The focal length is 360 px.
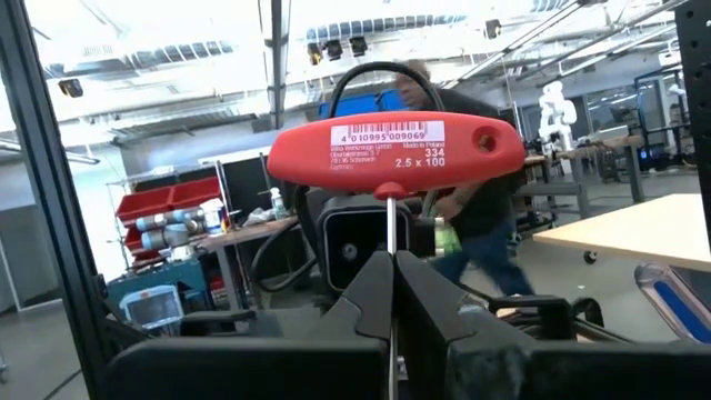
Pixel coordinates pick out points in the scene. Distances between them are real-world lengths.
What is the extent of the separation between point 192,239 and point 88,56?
2479mm

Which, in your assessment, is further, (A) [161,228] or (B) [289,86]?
(B) [289,86]

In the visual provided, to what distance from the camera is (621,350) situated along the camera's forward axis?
0.115 ft

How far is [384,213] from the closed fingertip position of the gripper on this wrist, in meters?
0.081

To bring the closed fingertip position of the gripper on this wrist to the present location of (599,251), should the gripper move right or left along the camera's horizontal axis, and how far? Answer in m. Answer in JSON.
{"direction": "right", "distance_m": 0.751}

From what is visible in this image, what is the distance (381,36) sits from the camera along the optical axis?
4124mm

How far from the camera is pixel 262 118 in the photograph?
4.752m

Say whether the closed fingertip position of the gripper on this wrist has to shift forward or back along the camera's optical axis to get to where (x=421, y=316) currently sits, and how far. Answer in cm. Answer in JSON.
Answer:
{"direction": "back", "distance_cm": 3.7}

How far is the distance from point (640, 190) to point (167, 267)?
3.871 meters

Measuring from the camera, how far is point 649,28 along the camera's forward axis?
4746 millimetres

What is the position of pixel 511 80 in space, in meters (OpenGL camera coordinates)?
(2.049, 1.604, -4.729)

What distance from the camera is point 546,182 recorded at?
3588 millimetres

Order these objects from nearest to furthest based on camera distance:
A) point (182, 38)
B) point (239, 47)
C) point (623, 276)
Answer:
point (623, 276), point (182, 38), point (239, 47)

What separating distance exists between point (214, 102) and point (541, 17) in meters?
4.311

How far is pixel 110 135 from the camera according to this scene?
4.342 metres

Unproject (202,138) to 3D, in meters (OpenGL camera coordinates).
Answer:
(-1.990, 0.816, -4.609)

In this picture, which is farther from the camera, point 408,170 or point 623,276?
point 623,276

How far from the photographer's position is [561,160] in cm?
324.8

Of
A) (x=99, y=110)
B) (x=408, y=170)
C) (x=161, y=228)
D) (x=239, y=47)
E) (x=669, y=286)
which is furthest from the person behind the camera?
(x=99, y=110)

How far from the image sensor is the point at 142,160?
14.616 feet

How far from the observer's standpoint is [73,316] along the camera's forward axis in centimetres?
47.4

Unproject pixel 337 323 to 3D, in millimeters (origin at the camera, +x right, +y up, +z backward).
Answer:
(-4, -22, -63)

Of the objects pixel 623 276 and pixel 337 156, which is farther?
pixel 623 276

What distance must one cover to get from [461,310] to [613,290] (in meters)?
3.026

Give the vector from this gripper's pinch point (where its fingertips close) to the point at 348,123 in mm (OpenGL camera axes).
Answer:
(-13, 43, -3)

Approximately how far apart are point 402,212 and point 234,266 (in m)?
2.578

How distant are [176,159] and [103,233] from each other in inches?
46.93
